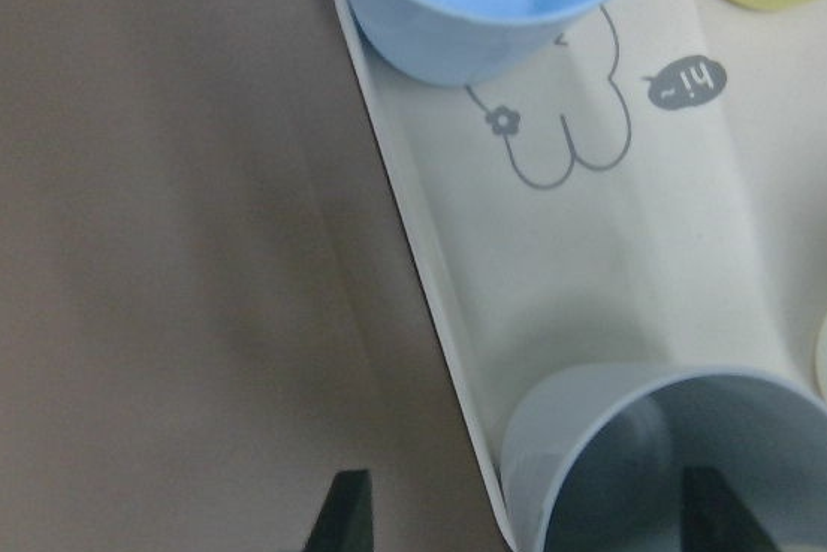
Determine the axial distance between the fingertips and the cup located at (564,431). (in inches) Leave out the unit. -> 0.3
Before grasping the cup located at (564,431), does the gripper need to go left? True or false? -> False.
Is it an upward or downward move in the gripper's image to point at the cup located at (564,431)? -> up
